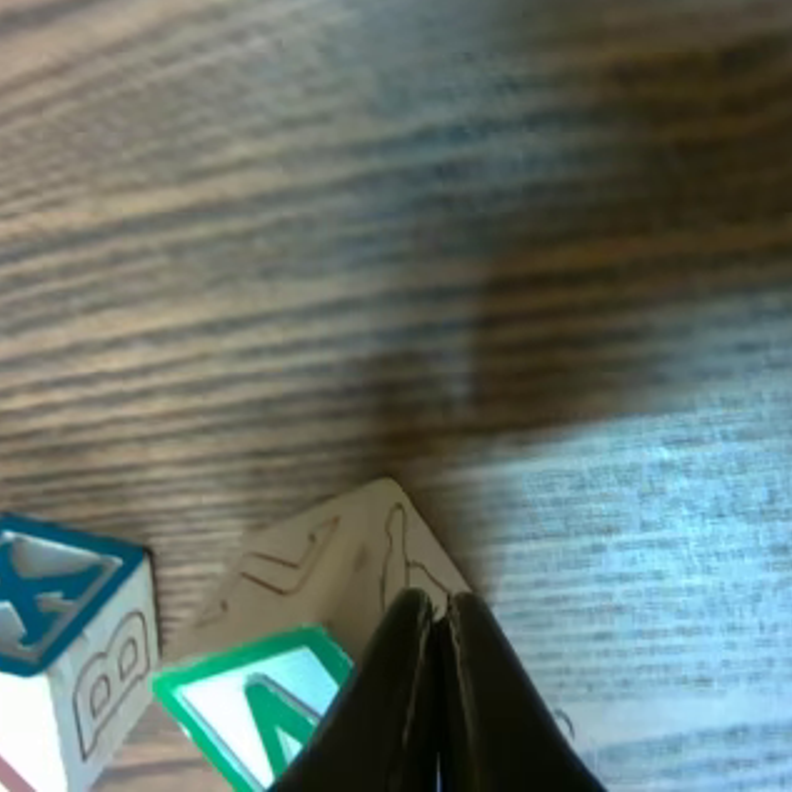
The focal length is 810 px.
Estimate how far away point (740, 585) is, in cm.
11.2
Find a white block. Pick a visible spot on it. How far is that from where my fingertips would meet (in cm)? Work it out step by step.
Where the fingertips would meet: at (433, 636), depth ≈ 9.5 cm
White block: at (273, 640), depth ≈ 8.7 cm
Forward = object depth - fingertip depth = 8.7 - 9.5 = -0.8 cm
Right of the fingertips ≈ -1.7 cm
Down from the fingertips ≈ -0.2 cm
Straight-line distance = √(forward² + right² + down²) = √((-0.8)² + (-1.7)² + (-0.2)²) = 1.9 cm
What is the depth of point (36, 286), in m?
0.119
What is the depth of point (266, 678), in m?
0.088
